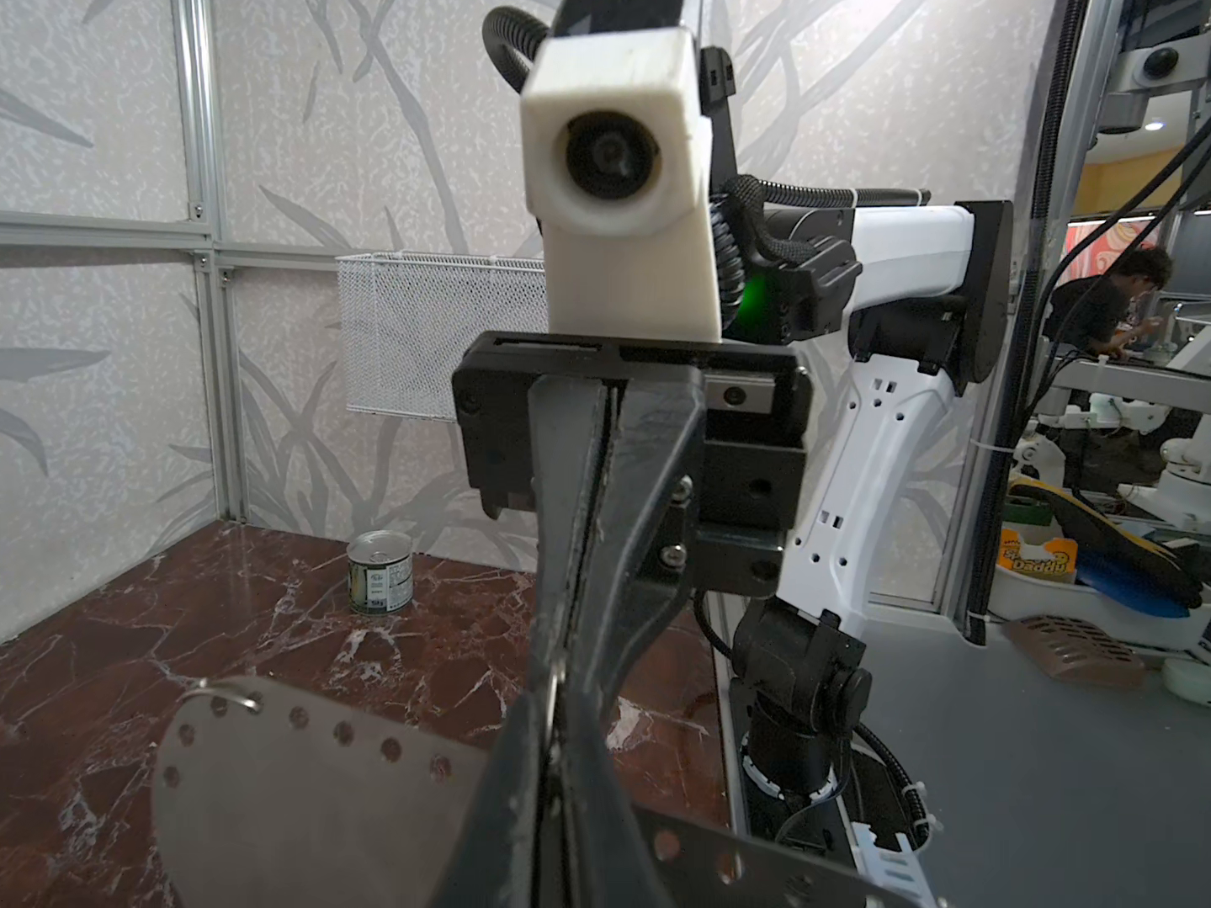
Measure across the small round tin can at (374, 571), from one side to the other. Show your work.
Actual size ≈ 7.0 cm
Edges: (347, 571), (411, 571)
Size in the image = 411 − 347 = 64 px
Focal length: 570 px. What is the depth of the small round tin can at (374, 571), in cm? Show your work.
Depth = focal length × actual size ÷ size in the image = 570 × 7.0 ÷ 64 = 62.3 cm
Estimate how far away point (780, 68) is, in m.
0.641
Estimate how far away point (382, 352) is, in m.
0.769
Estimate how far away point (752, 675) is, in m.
0.425
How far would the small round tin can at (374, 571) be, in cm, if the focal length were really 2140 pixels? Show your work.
Depth = focal length × actual size ÷ size in the image = 2140 × 7.0 ÷ 64 = 234.1 cm
